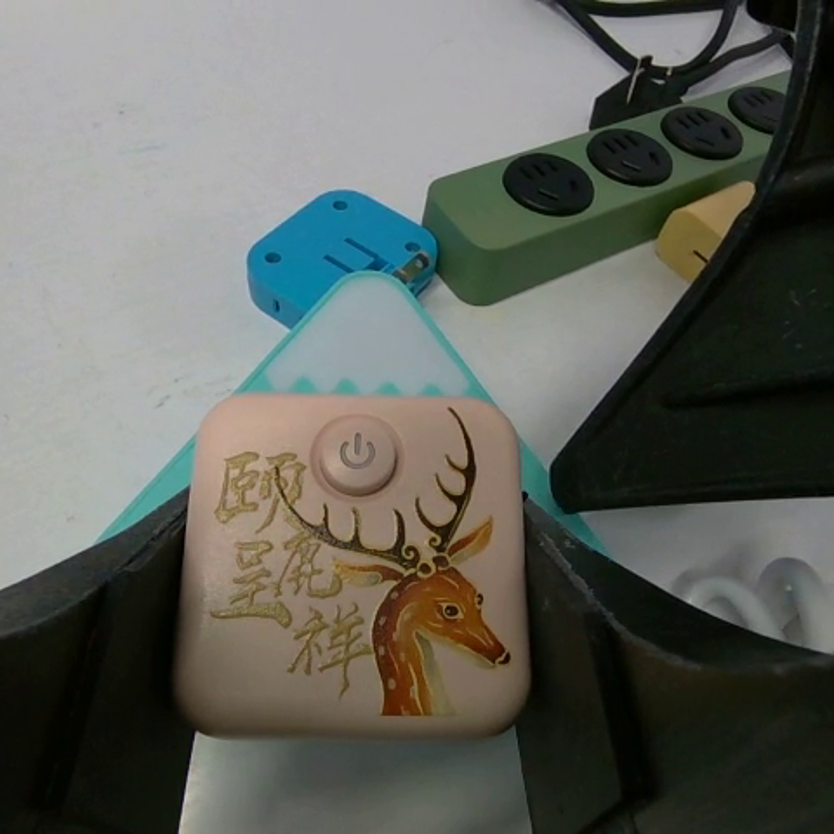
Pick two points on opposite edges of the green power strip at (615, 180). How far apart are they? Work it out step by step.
Actual span ≈ 5.2 cm
Endpoints: (599, 129), (636, 245)
Span in pixels = √((636 − 599)² + (245 − 129)²) = 122 px
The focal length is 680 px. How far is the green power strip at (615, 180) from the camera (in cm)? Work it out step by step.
Distance = focal length × actual span ÷ span in pixels = 680 × 5.2 ÷ 122 = 29.0 cm
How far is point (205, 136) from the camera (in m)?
0.313
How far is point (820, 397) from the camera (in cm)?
14.0
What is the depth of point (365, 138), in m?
0.324
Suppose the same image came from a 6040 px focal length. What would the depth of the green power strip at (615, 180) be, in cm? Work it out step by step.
Distance = focal length × actual span ÷ span in pixels = 6040 × 5.2 ÷ 122 = 257.4 cm
